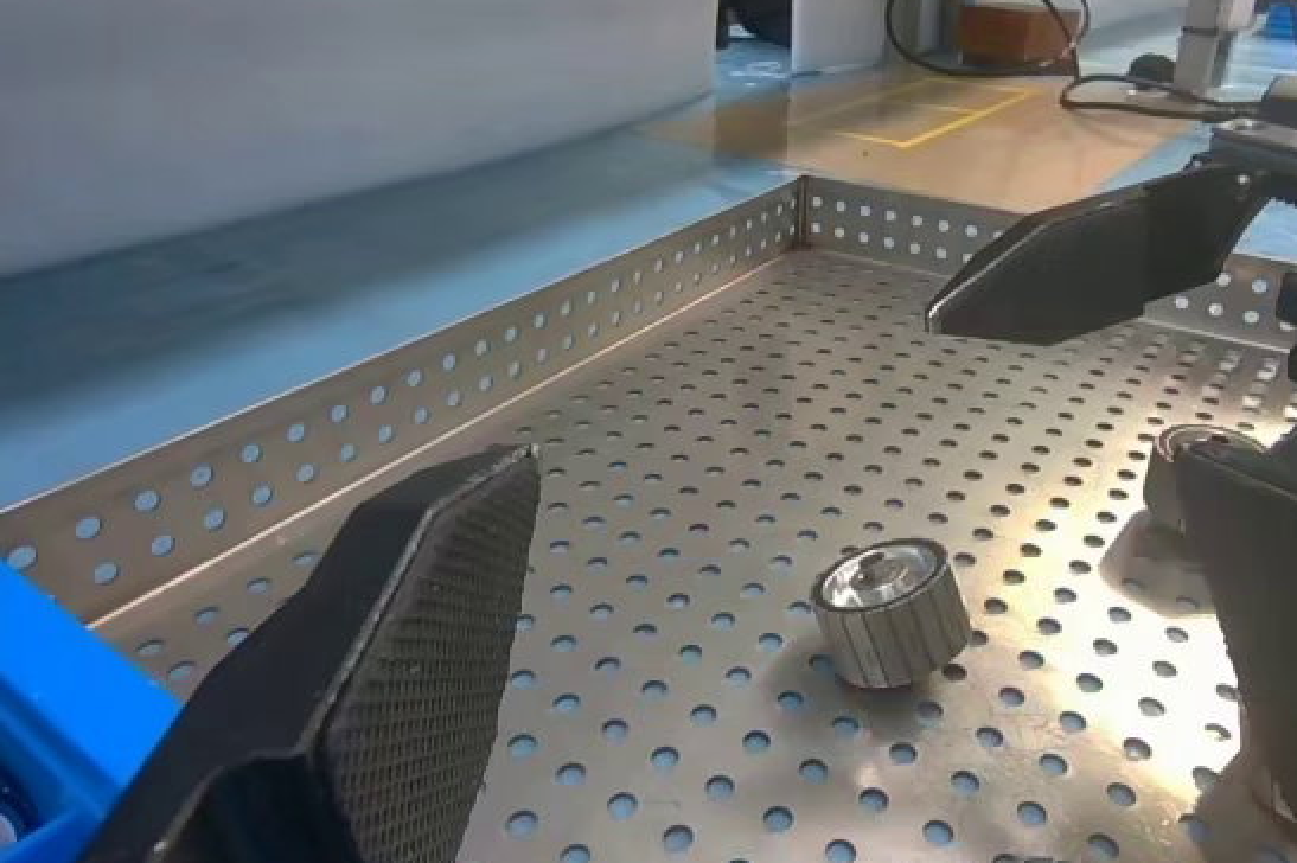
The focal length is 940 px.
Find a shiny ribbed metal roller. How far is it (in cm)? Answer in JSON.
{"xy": [887, 605], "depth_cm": 20.9}
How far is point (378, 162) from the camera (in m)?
0.58
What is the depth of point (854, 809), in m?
0.20
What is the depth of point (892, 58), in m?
1.06
